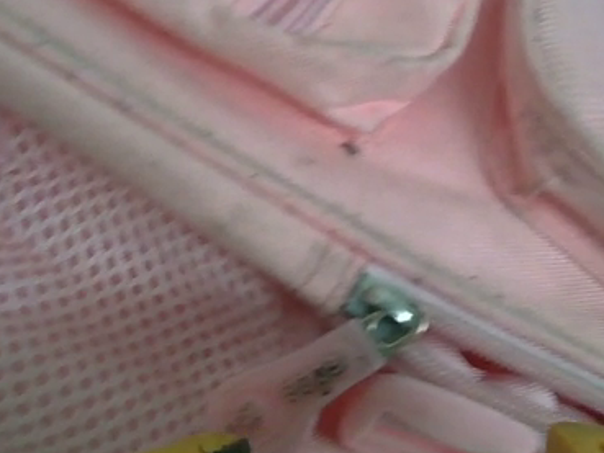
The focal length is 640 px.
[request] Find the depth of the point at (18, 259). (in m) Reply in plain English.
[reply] The point at (18, 259) appears at a camera distance of 0.115 m.
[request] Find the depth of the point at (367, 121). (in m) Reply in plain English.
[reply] The point at (367, 121) appears at a camera distance of 0.134 m.
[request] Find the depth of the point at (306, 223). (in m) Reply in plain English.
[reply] The point at (306, 223) appears at a camera distance of 0.118 m.
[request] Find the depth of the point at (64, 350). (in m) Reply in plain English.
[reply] The point at (64, 350) appears at a camera distance of 0.114 m.
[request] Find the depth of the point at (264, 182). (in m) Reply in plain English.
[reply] The point at (264, 182) appears at a camera distance of 0.118 m.
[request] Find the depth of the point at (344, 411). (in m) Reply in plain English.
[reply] The point at (344, 411) appears at a camera distance of 0.129 m.
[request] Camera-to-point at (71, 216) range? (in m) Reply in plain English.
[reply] The camera is separated from the point at (71, 216) by 0.118 m.
